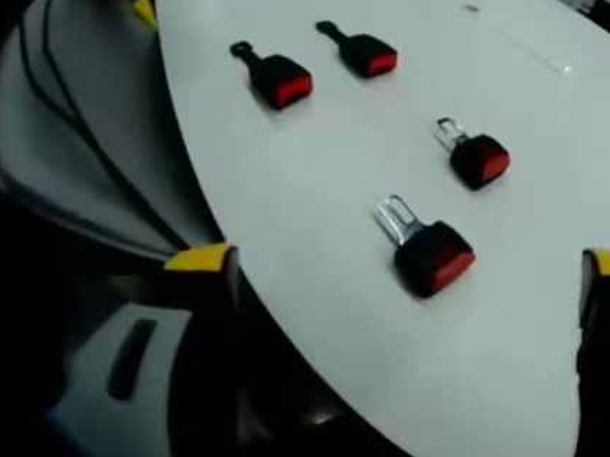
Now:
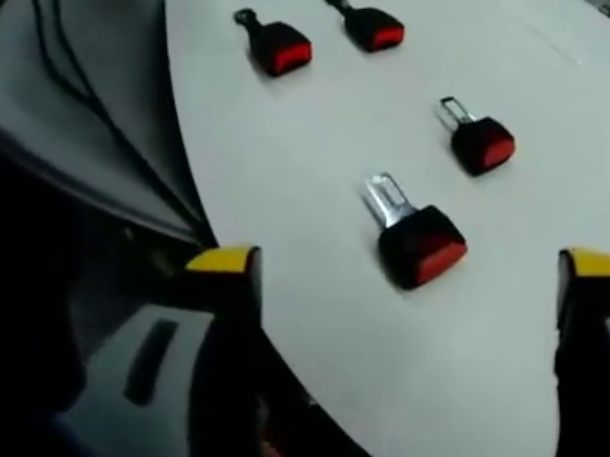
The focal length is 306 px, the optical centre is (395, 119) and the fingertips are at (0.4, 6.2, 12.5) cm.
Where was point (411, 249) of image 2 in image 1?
[427, 262]
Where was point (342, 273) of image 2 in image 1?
[362, 289]
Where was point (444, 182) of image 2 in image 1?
[448, 198]
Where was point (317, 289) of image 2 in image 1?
[342, 305]
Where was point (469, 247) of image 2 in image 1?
[476, 255]
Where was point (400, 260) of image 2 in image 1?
[416, 273]
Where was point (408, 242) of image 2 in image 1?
[424, 257]
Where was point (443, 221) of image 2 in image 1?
[451, 234]
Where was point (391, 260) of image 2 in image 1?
[407, 273]
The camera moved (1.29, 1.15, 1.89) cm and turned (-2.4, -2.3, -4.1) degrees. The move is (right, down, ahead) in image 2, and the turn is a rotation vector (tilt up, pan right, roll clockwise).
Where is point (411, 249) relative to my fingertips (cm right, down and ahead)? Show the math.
Match in image 1: (427, 262)
Lens distortion: large, but it has little effect on this depth
Without the rotation = (427, 262) rotated by (2.4, 2.3, 4.1) degrees = (429, 250)
Parallax in x = 429 - 411 = 18 px
Pixels from centre = 429 - 395 = 34 px
Depth = (focal length · move right - pixels from centre · move ahead) / parallax = (306 · 1.29 - 34 · 1.89) / 18 = (394.74 - 64.26) / 18 = 330.48 / 18 = 18.4 cm
Right of the camera ≈ 1.1 cm
Down from the camera ≈ 8.4 cm
From the fingertips = (right, down, depth) - fingertips = (1.1, 8.4, 18.4) - (0.4, 6.2, 12.5) = (0.7, 2.2, 5.9) cm
Would closing now pinch that exact spot? no
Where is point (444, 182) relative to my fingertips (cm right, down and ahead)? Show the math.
Match in image 1: (448, 198)
Lens distortion: small
Without the rotation = (448, 198) rotated by (2.4, 2.3, 4.1) degrees = (455, 189)
Parallax in x = 455 - 444 = 11 px
Pixels from centre = 455 - 395 = 60 px
Depth = (focal length · move right - pixels from centre · move ahead) / parallax = (306 · 1.29 - 60 · 1.89) / 11 = (394.74 - 113.4) / 11 = 281.34 / 11 = 25.6 cm
Right of the camera ≈ 4.3 cm
Down from the camera ≈ 5.4 cm
From the fingertips = (right, down, depth) - fingertips = (4.3, 5.4, 25.6) - (0.4, 6.2, 12.5) = (3.9, -0.8, 13.1) cm
Would closing now pinch that exact spot? no
